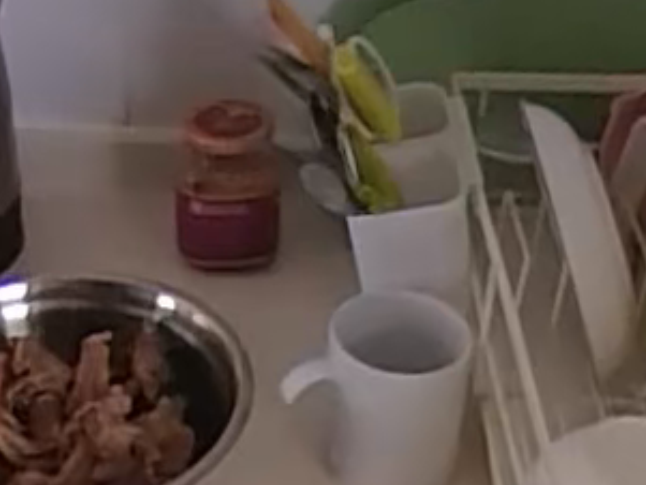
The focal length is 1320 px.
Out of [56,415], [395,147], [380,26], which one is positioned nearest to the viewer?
[56,415]

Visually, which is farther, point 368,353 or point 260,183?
point 260,183

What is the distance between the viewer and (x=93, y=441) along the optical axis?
0.727 meters

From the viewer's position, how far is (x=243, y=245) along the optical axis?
0.927 metres

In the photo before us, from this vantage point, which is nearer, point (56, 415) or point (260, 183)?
point (56, 415)

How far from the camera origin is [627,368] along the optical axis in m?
0.804

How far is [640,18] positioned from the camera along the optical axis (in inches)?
37.43

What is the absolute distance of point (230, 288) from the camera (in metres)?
0.941

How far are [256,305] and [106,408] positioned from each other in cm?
21.6

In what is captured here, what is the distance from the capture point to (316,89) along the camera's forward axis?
80.3 cm

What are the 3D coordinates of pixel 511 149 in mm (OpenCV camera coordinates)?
(122, -61, 866)

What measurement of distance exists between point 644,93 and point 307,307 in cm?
26.9

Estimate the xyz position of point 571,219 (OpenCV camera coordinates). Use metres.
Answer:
(0.149, -0.014, 0.811)

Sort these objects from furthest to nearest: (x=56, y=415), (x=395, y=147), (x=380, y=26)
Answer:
(x=380, y=26) > (x=395, y=147) > (x=56, y=415)

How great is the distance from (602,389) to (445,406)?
0.110 meters

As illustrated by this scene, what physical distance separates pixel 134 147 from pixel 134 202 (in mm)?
44

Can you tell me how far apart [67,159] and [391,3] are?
0.281m

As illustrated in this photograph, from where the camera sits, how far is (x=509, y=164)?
0.869m

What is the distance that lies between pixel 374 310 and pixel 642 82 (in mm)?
272

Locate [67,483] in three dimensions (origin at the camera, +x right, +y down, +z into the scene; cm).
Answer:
(-14.1, 13.2, 72.8)

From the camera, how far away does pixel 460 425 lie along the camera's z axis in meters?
0.759

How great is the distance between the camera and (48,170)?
3.365 feet
